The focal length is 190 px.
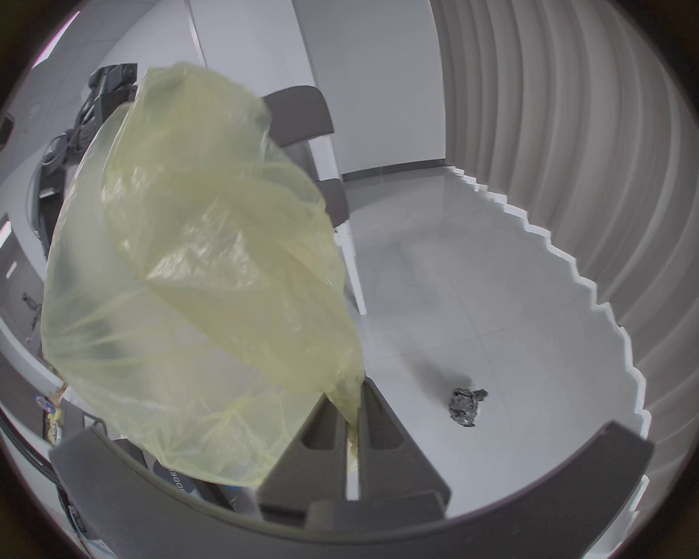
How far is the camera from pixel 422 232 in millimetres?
1034

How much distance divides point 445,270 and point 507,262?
1.111 feet

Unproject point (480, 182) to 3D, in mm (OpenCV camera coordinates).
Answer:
(1093, -824, 1278)

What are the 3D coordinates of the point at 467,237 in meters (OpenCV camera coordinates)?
(0.655, -0.237, 0.931)

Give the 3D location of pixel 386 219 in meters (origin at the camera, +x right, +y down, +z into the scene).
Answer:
(0.243, -0.398, 1.199)

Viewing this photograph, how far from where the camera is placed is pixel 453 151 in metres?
1.515

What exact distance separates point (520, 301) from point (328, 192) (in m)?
0.861

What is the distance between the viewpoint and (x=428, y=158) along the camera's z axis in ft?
5.487

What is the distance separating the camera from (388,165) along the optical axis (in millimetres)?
1729

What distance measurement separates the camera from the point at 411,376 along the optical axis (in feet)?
1.831

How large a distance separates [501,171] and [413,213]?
2.481ft

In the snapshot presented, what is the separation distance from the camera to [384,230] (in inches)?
44.11

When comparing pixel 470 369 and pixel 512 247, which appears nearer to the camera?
pixel 470 369

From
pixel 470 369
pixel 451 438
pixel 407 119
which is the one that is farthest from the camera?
pixel 407 119

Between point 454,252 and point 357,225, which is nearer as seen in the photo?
point 454,252

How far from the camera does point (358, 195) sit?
154.1 centimetres

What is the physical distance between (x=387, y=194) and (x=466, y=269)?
3.149ft

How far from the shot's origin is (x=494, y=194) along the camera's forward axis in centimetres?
118.7

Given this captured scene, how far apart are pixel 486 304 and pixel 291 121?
100.2 cm

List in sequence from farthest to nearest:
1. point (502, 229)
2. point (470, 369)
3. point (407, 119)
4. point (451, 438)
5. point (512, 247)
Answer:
1. point (407, 119)
2. point (502, 229)
3. point (512, 247)
4. point (470, 369)
5. point (451, 438)

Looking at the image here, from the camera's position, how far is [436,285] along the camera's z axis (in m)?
0.774

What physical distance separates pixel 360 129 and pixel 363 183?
0.524 metres

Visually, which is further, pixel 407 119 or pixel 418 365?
pixel 407 119
